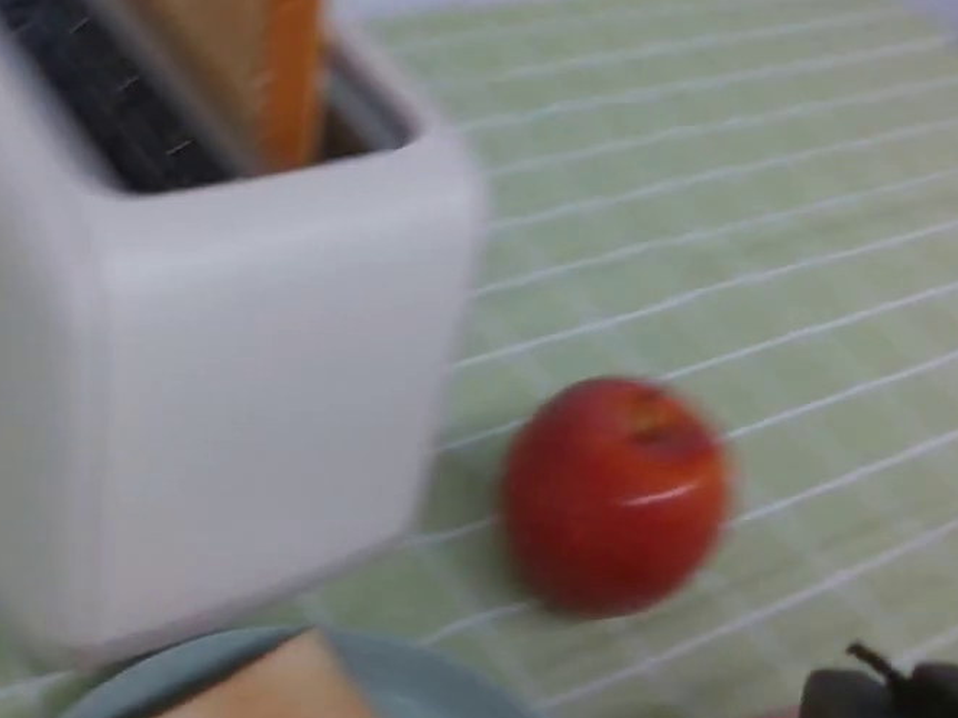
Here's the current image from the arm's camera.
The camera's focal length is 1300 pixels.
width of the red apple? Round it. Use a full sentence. The span of the red apple from edge to edge is 3 in.
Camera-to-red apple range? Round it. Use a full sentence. The estimated depth of the red apple from the camera is 17 in.
